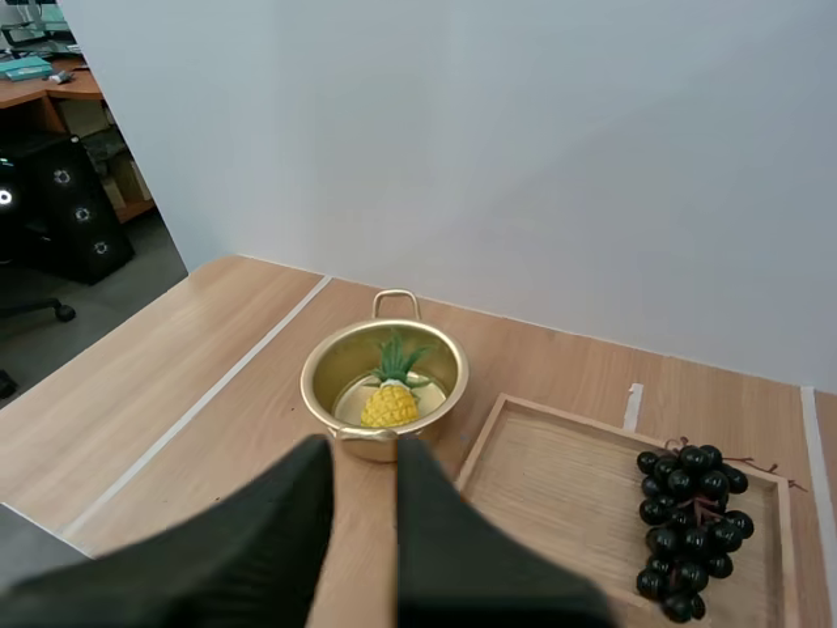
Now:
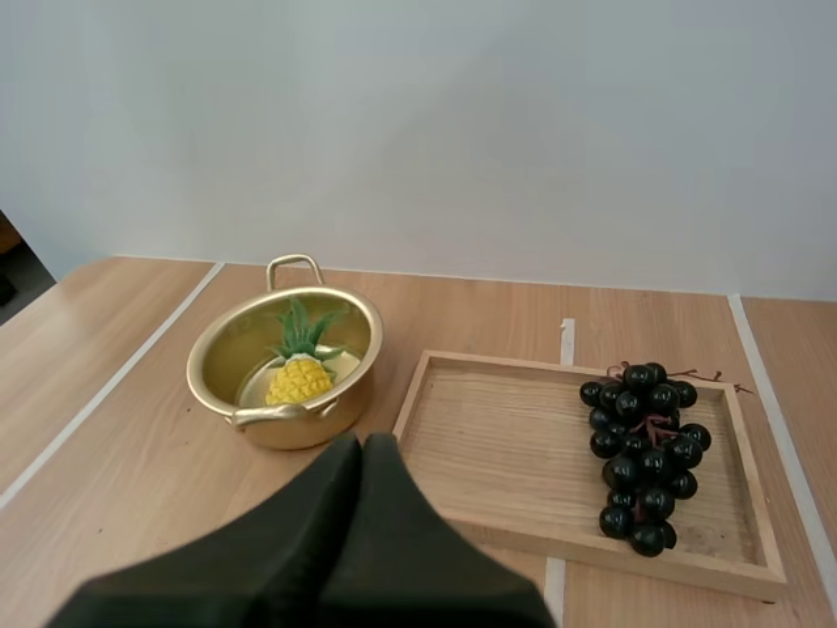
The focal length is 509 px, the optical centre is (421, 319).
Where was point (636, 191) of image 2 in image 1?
[721, 279]
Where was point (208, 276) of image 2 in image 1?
[317, 288]
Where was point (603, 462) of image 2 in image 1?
[648, 528]
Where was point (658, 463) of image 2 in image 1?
[698, 542]
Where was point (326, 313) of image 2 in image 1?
[419, 346]
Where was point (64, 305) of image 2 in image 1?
[196, 295]
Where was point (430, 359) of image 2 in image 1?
[506, 402]
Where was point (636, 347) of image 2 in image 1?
[698, 423]
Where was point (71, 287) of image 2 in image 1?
[201, 279]
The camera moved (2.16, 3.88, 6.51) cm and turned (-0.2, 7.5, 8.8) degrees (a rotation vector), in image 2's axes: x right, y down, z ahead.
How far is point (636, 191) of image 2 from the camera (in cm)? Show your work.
Same point in image 1: (721, 279)
Lens distortion: small
Corrected for the turn = (721, 279) rotated by (0.2, -7.5, -8.8) degrees = (629, 242)
Shift in y = 242 - 191 = 51 px
Pixels from centre = 242 - 319 = -77 px
Depth = (focal length * move down - pixels from centre * move ahead) / shift = (509 * 3.88 - (-77) * 6.51) / 51 = (1974.92 - (-501.27)) / 51 = 2476.19 / 51 = 48.6 cm
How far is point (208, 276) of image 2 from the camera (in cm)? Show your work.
Same point in image 1: (317, 288)
Lens distortion: small
Corrected for the turn = (317, 288) rotated by (0.2, -7.5, -8.8) degrees = (242, 307)
Shift in x = 242 - 208 = 34 px
Pixels from centre = 242 - 421 = -179 px
Depth = (focal length * move right - pixels from centre * move ahead) / shift = (509 * 2.16 - (-179) * 6.51) / 34 = (1099.44 - (-1165.29)) / 34 = 2264.73 / 34 = 66.6 cm
